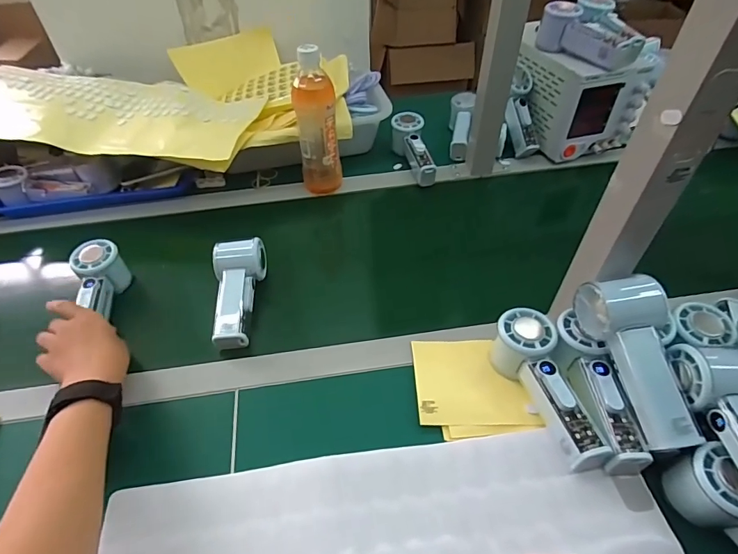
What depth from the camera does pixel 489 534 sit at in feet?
1.186

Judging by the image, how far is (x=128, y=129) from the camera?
65.9 centimetres

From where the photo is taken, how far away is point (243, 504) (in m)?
0.374

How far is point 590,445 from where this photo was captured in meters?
0.374

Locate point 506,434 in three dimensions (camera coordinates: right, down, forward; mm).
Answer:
(131, 151, 412)

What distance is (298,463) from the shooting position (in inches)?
15.24

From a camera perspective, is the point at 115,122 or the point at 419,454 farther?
the point at 115,122

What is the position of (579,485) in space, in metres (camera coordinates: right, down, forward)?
(0.185, 0.185, 0.383)

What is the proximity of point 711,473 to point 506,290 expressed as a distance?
0.547 m

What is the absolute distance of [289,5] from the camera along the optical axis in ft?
2.569

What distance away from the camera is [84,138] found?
63.5 centimetres

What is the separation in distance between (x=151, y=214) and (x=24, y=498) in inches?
20.97

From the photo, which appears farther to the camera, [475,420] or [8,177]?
[8,177]

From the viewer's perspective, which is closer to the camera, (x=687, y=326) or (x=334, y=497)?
(x=334, y=497)

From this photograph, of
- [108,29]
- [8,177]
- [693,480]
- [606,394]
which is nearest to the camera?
[693,480]

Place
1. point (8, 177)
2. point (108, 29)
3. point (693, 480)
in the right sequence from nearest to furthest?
1. point (693, 480)
2. point (8, 177)
3. point (108, 29)

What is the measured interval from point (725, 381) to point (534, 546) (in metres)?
0.228

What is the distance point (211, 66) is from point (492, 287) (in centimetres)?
70.3

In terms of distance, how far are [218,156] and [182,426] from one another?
37.1cm

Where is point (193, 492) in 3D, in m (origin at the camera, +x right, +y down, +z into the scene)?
(-0.162, 0.198, 0.383)

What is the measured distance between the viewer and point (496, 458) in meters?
0.398

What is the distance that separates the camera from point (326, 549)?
347 millimetres

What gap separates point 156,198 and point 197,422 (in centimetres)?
42.1
